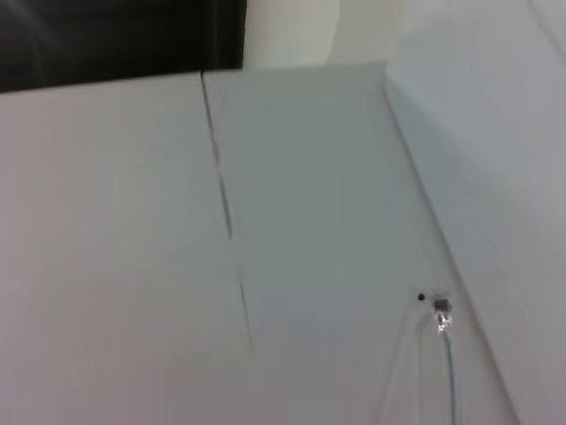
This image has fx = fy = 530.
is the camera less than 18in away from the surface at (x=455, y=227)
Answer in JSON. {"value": false}
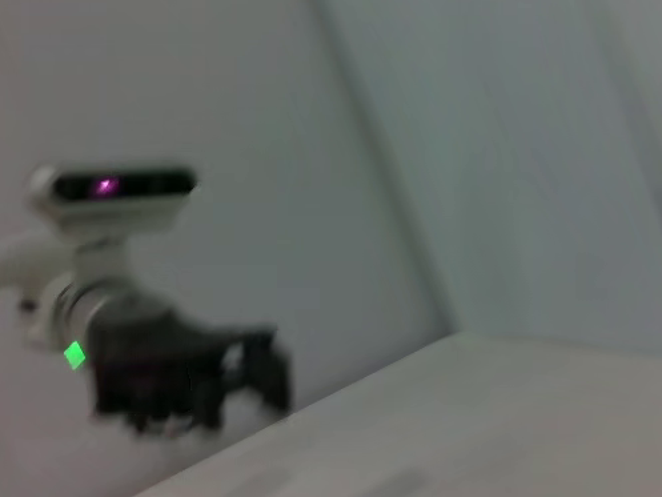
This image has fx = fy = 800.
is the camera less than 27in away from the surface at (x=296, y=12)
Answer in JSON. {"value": false}
